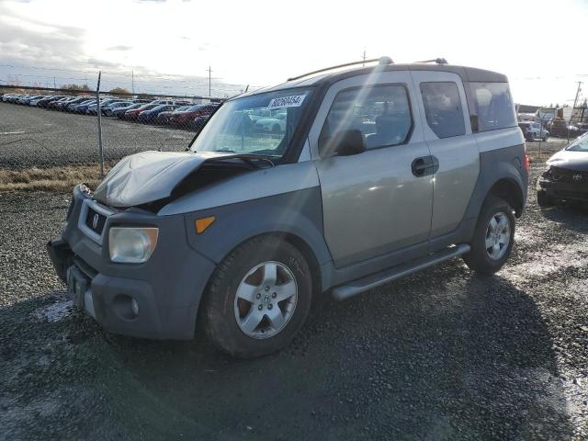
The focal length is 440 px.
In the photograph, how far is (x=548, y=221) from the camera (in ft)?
22.8

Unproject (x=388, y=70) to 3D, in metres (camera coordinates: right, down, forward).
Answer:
(0.77, -1.23, 3.60)

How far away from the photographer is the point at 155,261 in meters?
2.55

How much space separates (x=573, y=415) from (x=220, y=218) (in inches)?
91.3

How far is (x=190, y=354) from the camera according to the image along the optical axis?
9.93 feet

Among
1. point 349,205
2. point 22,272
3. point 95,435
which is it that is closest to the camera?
point 95,435

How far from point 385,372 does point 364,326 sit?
0.63m

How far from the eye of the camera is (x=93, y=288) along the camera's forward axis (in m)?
2.65

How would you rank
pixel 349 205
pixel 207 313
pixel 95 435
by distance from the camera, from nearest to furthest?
pixel 95 435 → pixel 207 313 → pixel 349 205

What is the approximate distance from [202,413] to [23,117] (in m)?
36.7

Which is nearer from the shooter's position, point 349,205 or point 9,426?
point 9,426

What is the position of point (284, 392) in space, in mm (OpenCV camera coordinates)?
(-58, 1033, 2635)

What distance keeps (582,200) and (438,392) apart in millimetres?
6274

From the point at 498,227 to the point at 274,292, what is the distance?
2.80 m

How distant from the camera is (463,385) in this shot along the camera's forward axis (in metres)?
2.71

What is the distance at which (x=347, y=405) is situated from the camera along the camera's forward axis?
2.52 metres

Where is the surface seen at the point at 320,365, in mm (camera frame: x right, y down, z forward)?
(174, 963, 2926)

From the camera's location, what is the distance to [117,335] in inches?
127

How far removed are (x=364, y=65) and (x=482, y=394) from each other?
2719 millimetres

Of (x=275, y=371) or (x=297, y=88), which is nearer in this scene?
(x=275, y=371)

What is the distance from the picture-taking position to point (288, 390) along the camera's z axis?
2652 millimetres

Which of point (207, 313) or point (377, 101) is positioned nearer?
point (207, 313)

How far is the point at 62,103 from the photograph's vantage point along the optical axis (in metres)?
44.0
